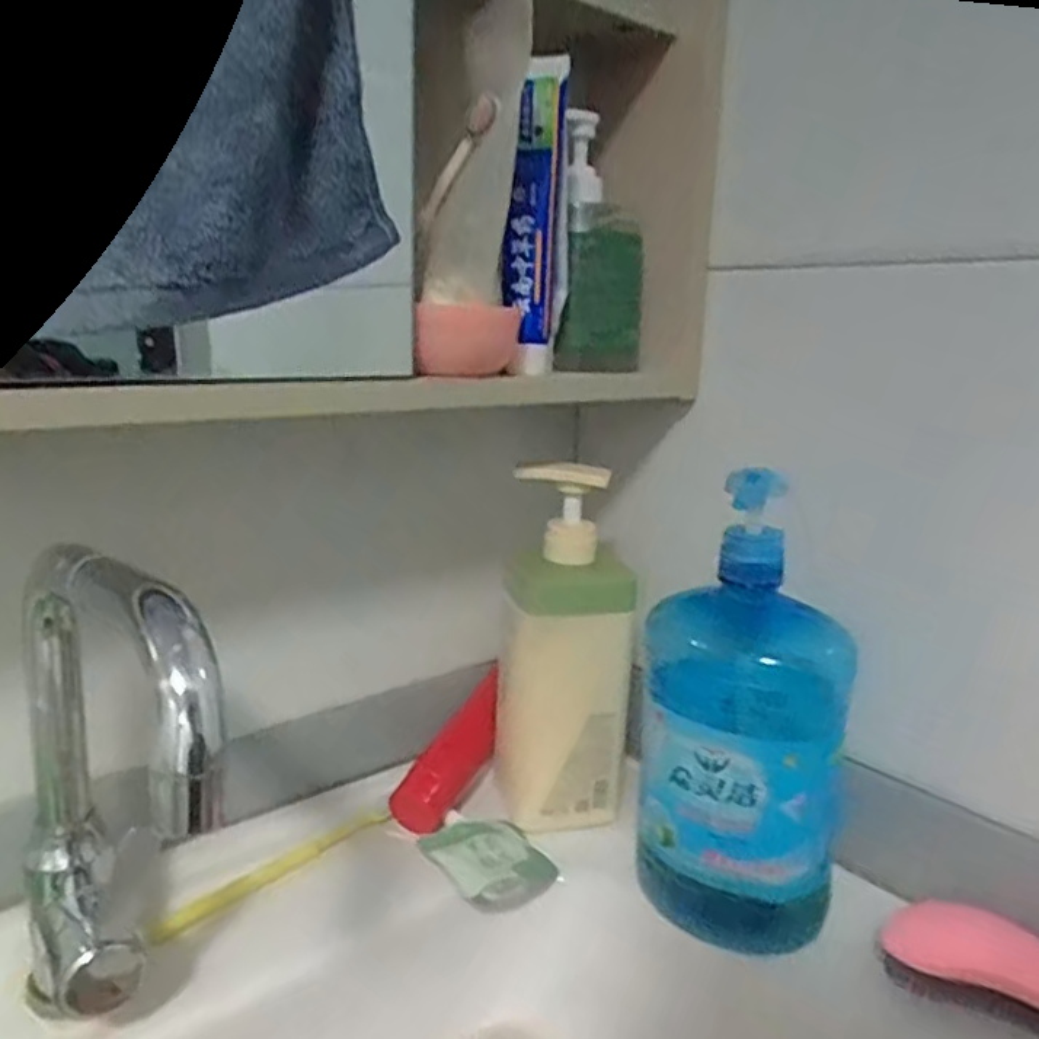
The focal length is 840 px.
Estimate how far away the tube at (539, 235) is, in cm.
49.2
